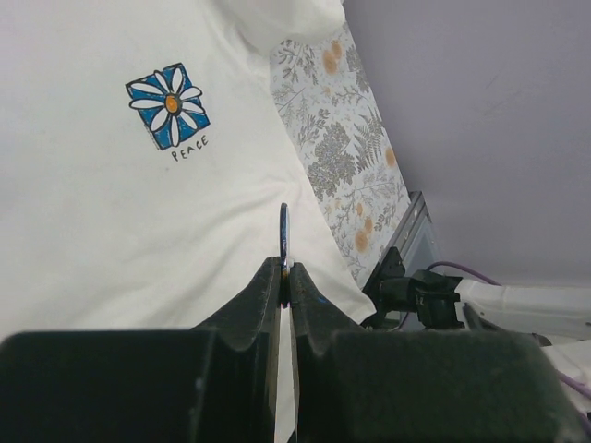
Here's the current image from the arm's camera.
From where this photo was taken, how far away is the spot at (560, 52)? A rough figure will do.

56 cm.

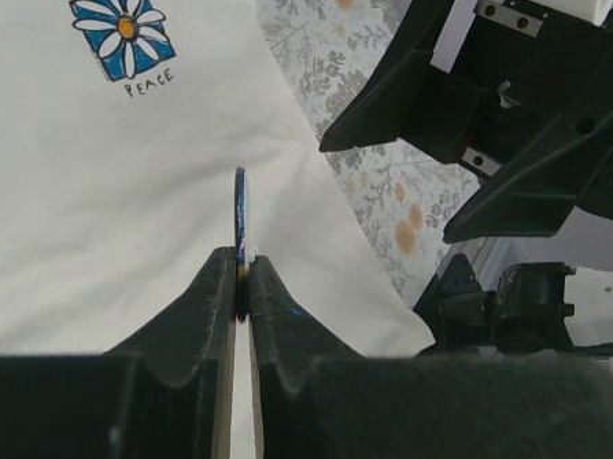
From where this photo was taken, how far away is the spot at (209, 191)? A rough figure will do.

44 cm.

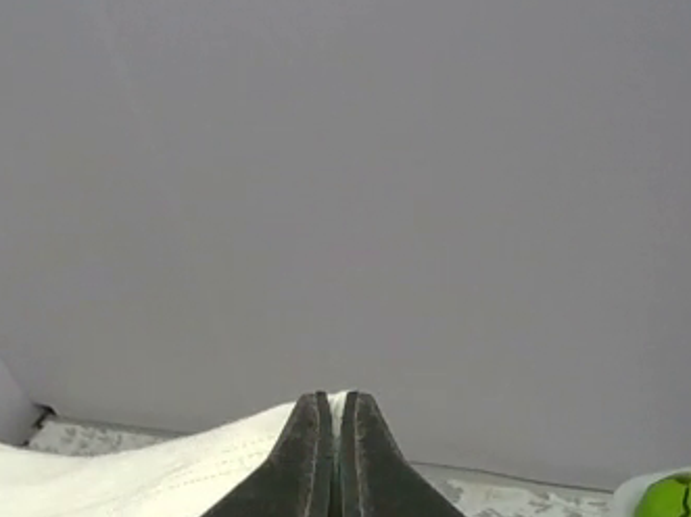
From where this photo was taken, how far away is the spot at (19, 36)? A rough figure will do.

75 cm.

